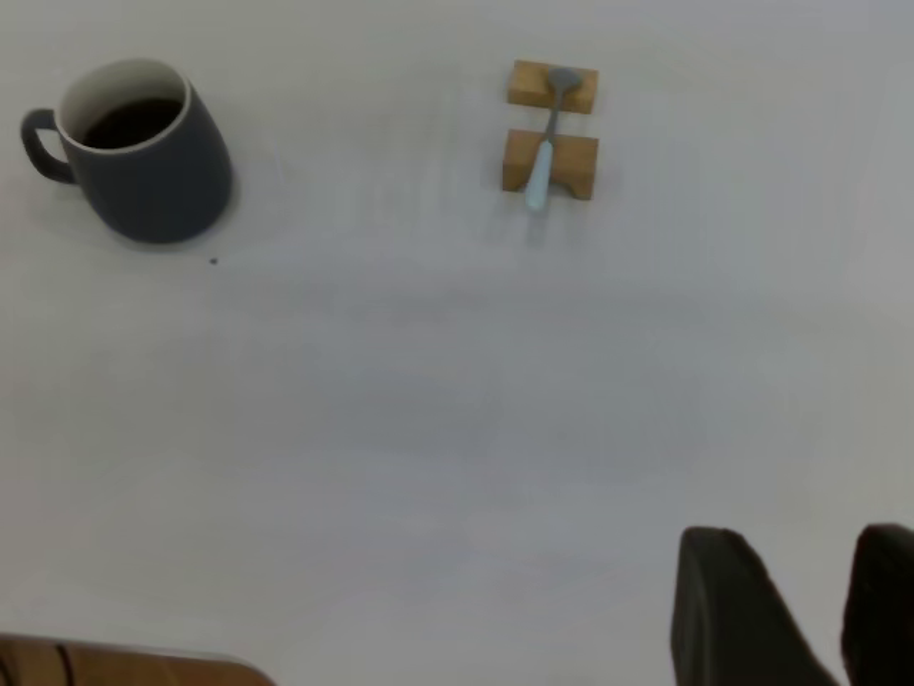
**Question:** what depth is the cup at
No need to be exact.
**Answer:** 51 cm.

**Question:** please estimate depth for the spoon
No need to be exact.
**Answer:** 56 cm.

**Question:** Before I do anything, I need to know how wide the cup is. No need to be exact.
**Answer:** 9 cm.

